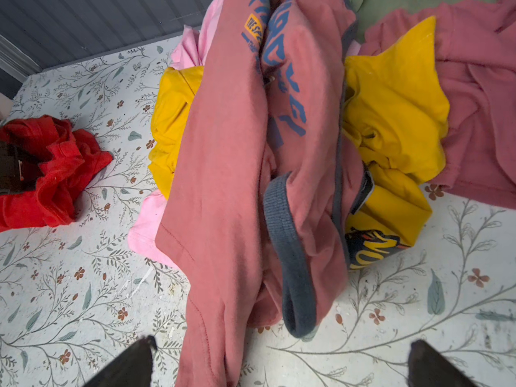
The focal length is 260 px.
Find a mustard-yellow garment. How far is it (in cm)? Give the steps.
Position in the image: (180, 81)
Edges: (153, 177), (184, 69)
Apparent size = sqrt((184 - 153)^2 + (177 - 69)^2) = 112 px
Actual size: about 14.1 cm
Distance = focal length * actual size / apparent size = 260 * 14.1 / 112 = 32.7 cm
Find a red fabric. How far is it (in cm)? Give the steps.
Position in the image: (68, 150)
Edges: (43, 226), (57, 119)
Apparent size = sqrt((57 - 43)^2 + (226 - 119)^2) = 108 px
Actual size: about 16.0 cm
Distance = focal length * actual size / apparent size = 260 * 16.0 / 108 = 38.5 cm
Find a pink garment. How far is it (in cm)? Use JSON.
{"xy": [507, 86], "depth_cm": 21.3}
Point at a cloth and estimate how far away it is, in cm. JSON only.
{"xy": [241, 150], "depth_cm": 18.6}
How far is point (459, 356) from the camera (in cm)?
19.9
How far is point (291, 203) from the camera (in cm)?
13.9
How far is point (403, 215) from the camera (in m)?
0.200
